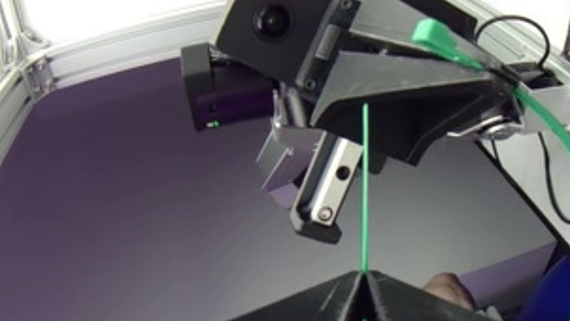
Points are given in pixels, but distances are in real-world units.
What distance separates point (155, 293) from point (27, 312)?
Approximately 0.66m.
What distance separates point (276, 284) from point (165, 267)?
Approximately 0.47m.
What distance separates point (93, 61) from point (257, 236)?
Approximately 1.15m.
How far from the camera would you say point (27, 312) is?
Point (27, 312) sits about 1.56m away.
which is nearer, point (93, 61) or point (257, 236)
Should be point (93, 61).
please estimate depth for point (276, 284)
Estimated at 1.54m.
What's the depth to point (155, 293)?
1.57m from the camera.
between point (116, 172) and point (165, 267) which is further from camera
Point (116, 172), by depth.
